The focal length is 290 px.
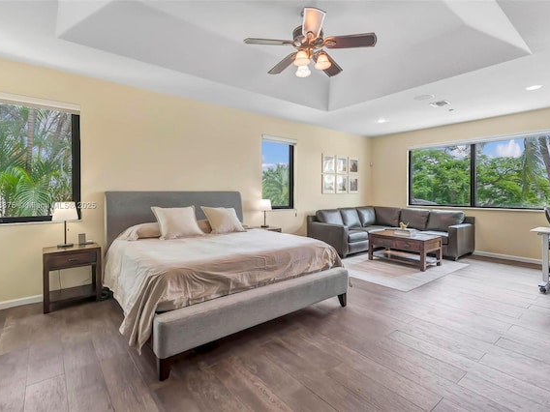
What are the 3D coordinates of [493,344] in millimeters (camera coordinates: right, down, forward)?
(1801, 1146, 2344)

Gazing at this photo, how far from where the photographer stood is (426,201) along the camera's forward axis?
6589 mm

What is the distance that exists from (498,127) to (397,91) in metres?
2.86

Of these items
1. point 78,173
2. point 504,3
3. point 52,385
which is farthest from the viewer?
point 78,173

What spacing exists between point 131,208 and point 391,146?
596 centimetres

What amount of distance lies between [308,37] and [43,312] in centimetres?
375

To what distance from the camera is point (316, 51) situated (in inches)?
103

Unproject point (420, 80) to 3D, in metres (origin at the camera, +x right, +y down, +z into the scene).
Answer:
(1.83, -1.57, 3.59)

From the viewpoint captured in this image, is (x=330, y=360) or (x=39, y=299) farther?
(x=39, y=299)

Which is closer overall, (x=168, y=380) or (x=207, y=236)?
(x=168, y=380)

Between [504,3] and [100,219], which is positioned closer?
[504,3]

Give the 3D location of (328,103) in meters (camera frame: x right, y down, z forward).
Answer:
(0.90, -1.71, 4.83)

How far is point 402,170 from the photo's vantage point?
271 inches

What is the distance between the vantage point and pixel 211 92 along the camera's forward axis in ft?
13.3

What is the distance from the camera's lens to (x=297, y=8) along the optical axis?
2.68m

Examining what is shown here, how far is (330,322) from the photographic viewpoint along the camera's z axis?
2804 millimetres

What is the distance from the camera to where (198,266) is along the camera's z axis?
7.41ft

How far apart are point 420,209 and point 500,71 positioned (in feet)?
11.8

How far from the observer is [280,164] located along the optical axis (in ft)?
19.2

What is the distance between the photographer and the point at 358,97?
4319mm

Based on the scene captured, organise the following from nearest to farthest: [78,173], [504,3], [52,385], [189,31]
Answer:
[52,385]
[504,3]
[189,31]
[78,173]

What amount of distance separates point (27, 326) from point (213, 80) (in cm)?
321

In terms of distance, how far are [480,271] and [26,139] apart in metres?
6.46
